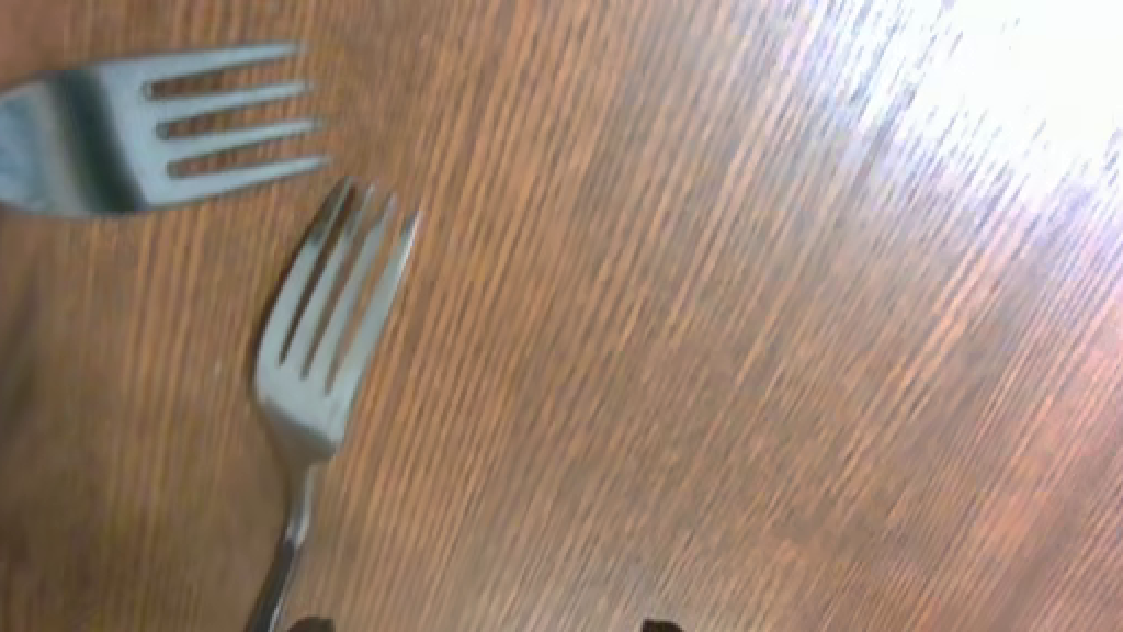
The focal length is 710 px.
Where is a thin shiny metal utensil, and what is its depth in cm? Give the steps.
Position in the image: (69, 152)
Endpoints: (36, 79), (58, 213)
Size in pixels = sqrt((58 - 36)^2 + (213 - 79)^2) = 136 px
Actual size ≈ 2.3 cm
Depth = focal length * actual size / size in pixels = 710 * 2.3 / 136 = 12.0 cm
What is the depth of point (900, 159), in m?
0.140
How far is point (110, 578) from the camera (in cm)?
16.8
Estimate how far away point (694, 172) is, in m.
0.138
